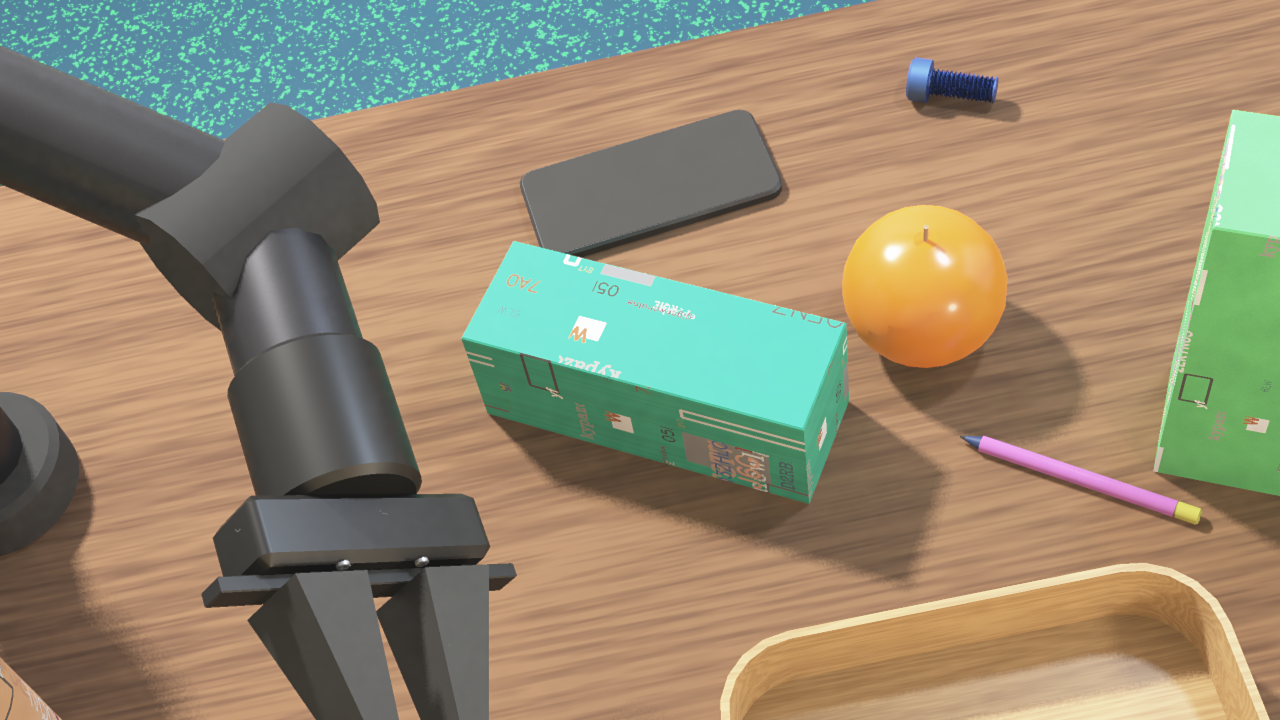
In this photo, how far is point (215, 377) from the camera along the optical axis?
0.952 m

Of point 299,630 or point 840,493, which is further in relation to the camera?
point 840,493

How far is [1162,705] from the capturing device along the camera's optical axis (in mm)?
780

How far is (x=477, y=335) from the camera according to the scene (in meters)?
0.859

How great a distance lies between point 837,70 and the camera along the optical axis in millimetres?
1027

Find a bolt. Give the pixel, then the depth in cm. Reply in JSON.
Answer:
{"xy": [947, 83], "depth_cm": 98.9}

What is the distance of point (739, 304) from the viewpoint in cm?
85.1

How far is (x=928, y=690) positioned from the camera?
797 millimetres

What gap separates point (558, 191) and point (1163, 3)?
1.241 ft

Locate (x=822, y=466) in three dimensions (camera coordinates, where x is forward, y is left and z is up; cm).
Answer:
(87.0, -9.2, -5.4)

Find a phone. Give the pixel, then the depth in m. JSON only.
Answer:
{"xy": [651, 185], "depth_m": 0.983}

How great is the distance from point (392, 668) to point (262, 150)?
289 millimetres

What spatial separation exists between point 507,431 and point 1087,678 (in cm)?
31.8

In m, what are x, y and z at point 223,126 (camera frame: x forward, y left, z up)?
(2.229, 0.538, 0.302)

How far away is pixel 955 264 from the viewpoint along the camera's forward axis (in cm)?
84.5

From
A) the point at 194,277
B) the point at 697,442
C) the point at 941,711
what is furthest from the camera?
the point at 697,442

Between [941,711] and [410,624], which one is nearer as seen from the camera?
[410,624]

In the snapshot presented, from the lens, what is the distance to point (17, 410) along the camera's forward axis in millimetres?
911

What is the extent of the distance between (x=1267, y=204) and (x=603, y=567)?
356mm
